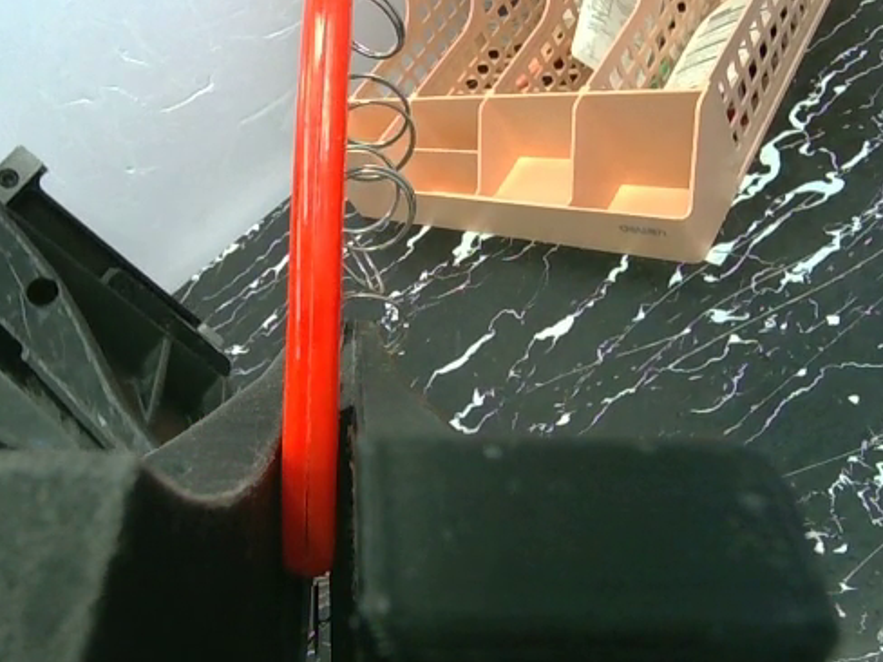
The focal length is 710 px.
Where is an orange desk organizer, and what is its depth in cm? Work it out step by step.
Position in the image: (540, 147)
Edges: (409, 36), (811, 36)
Apparent size = 811 − 409 = 402 px
Real size ≈ 33.6 cm
Distance from the camera = focal length × real size ÷ apparent size = 710 × 33.6 ÷ 402 = 59.3 cm
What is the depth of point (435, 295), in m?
0.553
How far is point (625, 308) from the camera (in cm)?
45.4
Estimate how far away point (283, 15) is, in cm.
72.5
